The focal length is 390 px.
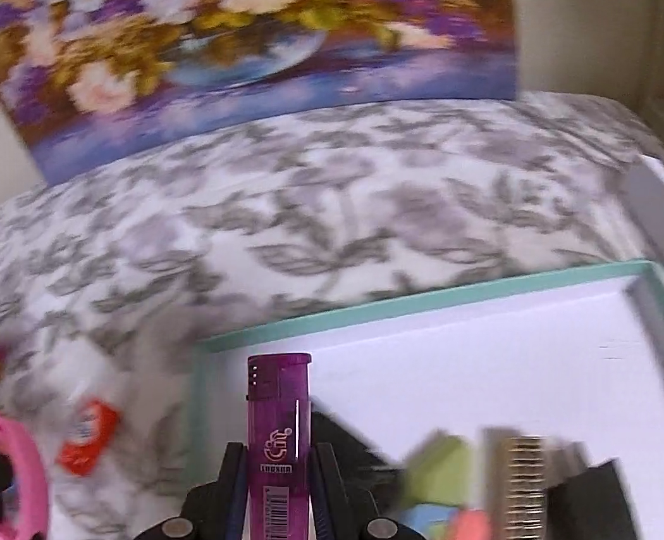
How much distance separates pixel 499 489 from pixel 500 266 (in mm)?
137

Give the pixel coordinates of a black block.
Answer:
(595, 528)

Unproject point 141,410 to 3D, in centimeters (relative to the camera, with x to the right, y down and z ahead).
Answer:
(-11.6, 8.3, 20.6)

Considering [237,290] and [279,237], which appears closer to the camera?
[237,290]

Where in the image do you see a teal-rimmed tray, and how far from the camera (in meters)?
[456, 292], 0.194 meters

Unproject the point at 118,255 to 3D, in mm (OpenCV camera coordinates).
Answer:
(-173, -18, 287)

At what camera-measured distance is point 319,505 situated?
0.283 ft

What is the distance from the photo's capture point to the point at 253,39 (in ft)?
1.082

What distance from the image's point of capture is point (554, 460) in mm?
157

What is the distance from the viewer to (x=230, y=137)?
0.377 m

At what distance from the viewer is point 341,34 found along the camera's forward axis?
0.329 metres

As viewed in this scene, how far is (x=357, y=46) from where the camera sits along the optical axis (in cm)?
33.7

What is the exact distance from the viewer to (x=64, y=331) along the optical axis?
10.09 inches

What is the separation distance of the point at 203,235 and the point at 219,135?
0.505ft

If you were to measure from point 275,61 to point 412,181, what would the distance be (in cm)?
18.7

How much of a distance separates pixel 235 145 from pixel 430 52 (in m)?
0.217

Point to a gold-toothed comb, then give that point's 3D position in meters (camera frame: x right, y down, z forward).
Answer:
(520, 494), at (0.089, 0.093, 0.138)

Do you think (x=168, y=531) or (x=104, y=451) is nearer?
(x=168, y=531)

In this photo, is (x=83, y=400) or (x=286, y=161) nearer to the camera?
(x=83, y=400)

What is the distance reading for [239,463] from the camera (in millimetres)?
97

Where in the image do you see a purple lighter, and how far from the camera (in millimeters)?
(278, 468), 105 millimeters
